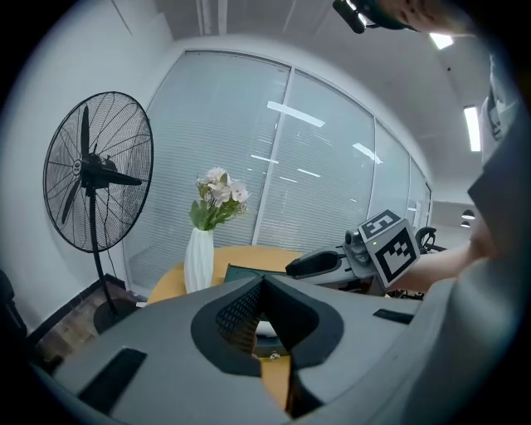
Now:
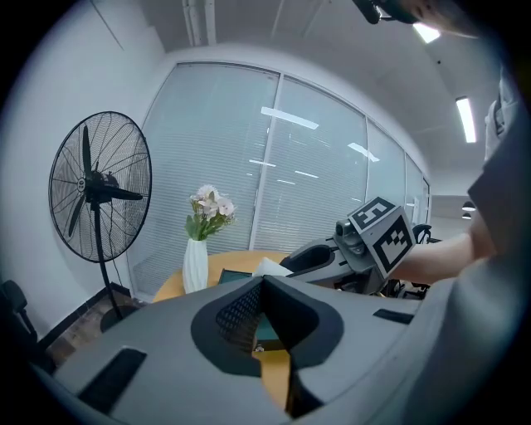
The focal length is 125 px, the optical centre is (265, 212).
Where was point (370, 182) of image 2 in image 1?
[375, 185]
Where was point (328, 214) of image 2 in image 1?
[331, 214]
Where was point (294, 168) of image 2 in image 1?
[300, 165]
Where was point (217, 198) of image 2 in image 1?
[230, 182]
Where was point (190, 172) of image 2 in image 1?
[193, 162]
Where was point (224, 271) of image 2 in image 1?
[230, 266]
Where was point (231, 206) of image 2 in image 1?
[245, 192]
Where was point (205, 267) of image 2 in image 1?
[210, 261]
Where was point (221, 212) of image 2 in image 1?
[234, 198]
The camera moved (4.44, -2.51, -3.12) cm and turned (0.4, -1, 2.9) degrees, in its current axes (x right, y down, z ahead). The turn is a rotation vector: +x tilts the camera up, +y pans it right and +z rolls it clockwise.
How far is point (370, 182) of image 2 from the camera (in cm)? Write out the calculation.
Same point in image 1: (375, 185)
Lens distortion: too large to triangulate
Depth ≈ 112.2 cm
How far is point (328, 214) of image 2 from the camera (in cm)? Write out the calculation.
Same point in image 1: (331, 214)
Lens distortion: small
With the camera's turn undone = (331, 214) rotated by (-0.4, 1, -2.9) degrees = (334, 211)
Parallax in x = 334 - 328 = 6 px, too small to triangulate
Depth ≈ 103.6 cm
